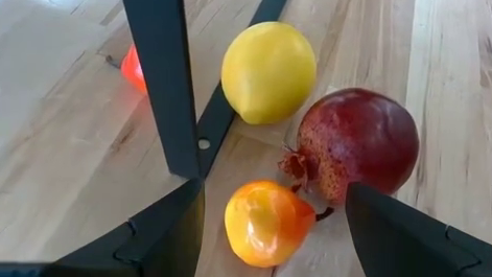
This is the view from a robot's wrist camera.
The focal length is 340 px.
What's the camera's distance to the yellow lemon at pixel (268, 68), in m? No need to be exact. 0.15 m.
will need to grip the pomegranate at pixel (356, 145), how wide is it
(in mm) 46 mm.
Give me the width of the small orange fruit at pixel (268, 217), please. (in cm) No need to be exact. 3 cm.
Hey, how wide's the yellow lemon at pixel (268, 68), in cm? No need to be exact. 5 cm.
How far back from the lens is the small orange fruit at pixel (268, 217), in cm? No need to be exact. 12 cm.
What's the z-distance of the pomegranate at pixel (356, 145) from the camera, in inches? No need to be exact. 5 in.
